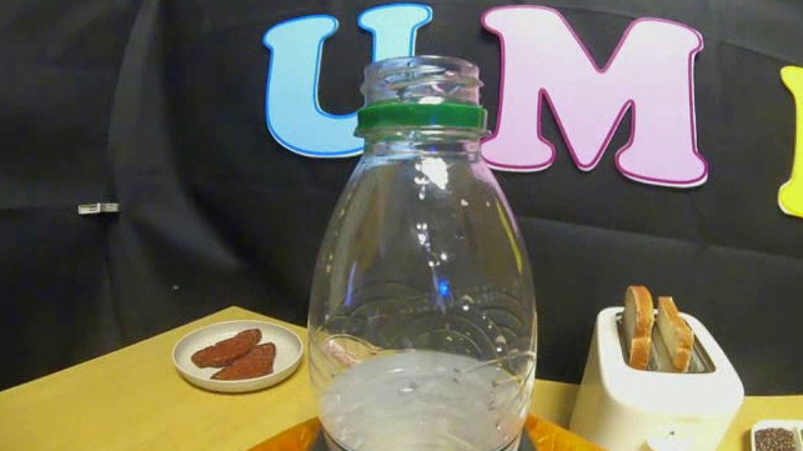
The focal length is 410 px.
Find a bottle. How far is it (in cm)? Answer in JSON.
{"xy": [423, 311], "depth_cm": 9.1}
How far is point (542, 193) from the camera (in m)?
0.55
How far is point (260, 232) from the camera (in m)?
0.74
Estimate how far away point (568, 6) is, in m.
0.48
